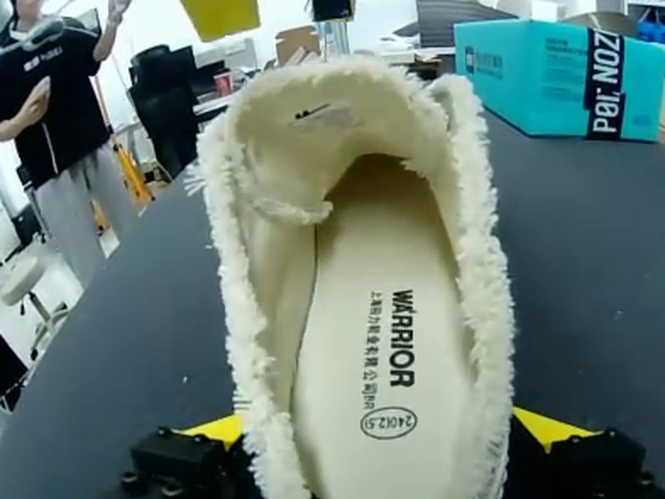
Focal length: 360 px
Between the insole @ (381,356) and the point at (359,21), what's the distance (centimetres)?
320.8

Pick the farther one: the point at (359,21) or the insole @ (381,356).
point at (359,21)

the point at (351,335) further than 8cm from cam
Yes.

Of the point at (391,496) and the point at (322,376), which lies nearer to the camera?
point at (391,496)

